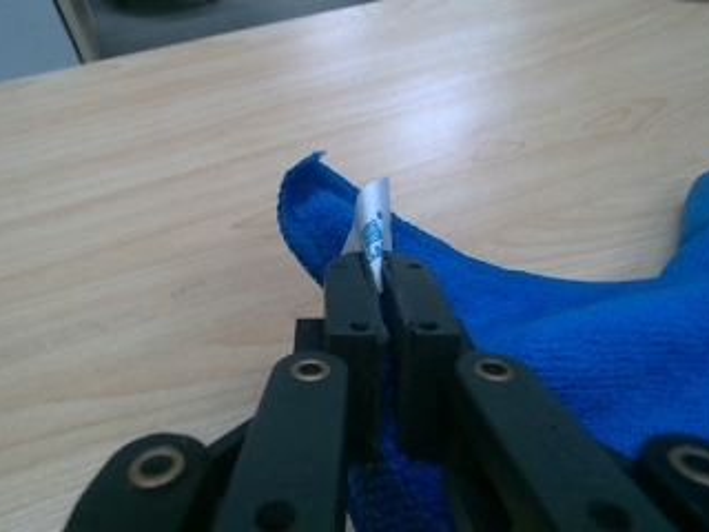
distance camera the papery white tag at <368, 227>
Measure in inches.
5.1

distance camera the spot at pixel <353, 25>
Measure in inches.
13.4

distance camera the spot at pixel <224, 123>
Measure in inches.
10.5

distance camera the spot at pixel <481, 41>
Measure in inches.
12.9

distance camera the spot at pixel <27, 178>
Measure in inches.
9.2

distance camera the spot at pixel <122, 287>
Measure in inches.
7.6

